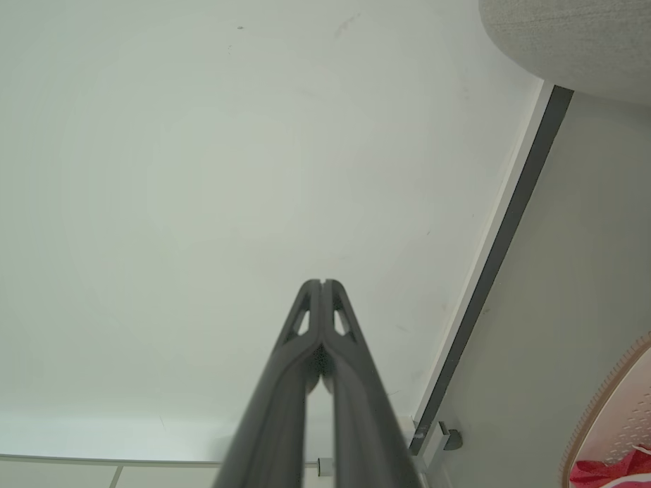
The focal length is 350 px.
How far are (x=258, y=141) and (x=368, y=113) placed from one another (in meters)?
0.20

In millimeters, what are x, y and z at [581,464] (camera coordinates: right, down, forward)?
(311, 267, 385)

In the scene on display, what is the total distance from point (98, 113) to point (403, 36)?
0.53 m

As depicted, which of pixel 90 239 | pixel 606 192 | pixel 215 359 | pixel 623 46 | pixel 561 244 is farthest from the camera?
pixel 215 359

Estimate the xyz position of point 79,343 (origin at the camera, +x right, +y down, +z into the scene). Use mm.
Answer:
(-622, 250, 845)

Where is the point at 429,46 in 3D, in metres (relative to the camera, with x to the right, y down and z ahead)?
(0.171, -0.326, 0.584)

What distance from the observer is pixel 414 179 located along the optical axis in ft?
2.27

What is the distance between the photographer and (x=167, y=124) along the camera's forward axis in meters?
0.62

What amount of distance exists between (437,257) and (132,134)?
660 millimetres

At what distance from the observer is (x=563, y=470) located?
397mm

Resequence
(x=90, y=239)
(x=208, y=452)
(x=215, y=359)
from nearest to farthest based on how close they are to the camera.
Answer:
1. (x=90, y=239)
2. (x=215, y=359)
3. (x=208, y=452)

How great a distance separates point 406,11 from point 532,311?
599 millimetres

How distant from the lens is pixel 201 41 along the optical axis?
56.2 cm

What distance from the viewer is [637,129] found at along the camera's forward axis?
0.50 m

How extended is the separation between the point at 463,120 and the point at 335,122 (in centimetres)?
23.6

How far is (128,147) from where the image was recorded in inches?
24.90

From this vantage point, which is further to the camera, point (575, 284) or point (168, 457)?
point (168, 457)

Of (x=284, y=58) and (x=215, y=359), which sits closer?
(x=284, y=58)

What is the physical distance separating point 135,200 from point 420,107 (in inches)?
22.32

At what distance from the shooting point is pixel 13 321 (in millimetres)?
802

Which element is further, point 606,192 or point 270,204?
point 270,204

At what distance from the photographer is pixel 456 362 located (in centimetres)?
95.0

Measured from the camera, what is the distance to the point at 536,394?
25.67 inches
